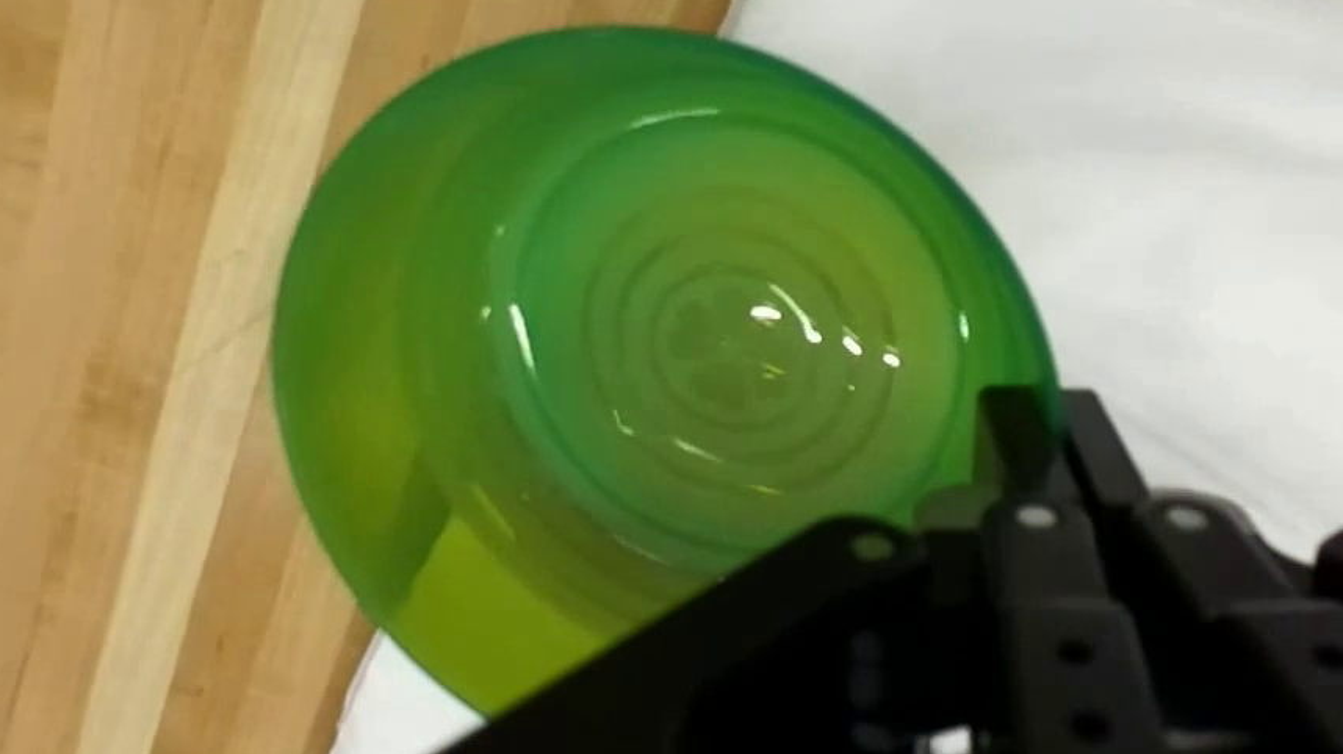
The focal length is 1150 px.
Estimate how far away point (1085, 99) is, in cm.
29.1
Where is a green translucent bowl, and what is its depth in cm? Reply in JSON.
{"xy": [684, 316], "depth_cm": 20.0}
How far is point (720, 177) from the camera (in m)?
0.19
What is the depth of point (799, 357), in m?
0.20
